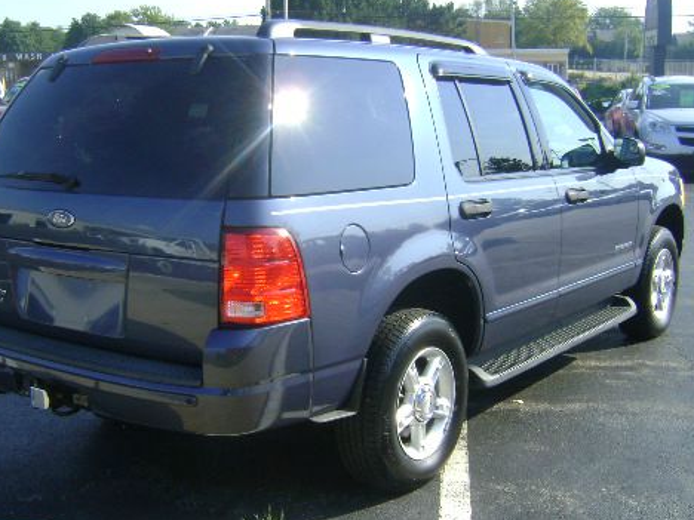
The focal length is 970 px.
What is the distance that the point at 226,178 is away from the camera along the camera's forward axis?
3.60 metres

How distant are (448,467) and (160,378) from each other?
1658 millimetres

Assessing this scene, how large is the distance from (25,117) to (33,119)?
2.4 inches

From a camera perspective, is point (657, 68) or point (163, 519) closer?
point (163, 519)

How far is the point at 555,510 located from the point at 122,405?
1.88m

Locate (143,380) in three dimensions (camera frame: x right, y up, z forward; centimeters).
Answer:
(-78, -46, 366)

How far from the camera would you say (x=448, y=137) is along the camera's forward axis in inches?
179

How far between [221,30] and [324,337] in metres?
2.18

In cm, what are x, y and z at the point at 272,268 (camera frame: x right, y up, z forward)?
(-27, -3, 353)

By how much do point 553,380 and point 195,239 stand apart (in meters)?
3.19

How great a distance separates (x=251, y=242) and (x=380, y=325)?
82 centimetres

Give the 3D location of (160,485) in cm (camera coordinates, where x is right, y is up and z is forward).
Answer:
(-86, -104, 443)

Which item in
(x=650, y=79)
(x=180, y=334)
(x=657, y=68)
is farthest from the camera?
(x=657, y=68)

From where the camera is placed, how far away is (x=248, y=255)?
11.5ft

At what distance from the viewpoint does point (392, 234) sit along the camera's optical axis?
13.2 feet

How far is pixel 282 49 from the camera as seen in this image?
3849mm

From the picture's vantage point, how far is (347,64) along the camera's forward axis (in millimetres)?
4144

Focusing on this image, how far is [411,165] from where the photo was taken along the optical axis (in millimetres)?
4259

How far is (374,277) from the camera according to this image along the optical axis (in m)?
3.91

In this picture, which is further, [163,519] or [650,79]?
[650,79]

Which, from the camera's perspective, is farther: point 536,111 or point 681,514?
point 536,111

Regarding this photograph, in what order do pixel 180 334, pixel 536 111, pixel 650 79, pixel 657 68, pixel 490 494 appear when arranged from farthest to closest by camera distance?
pixel 657 68 → pixel 650 79 → pixel 536 111 → pixel 490 494 → pixel 180 334

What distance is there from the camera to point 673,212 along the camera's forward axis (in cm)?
709
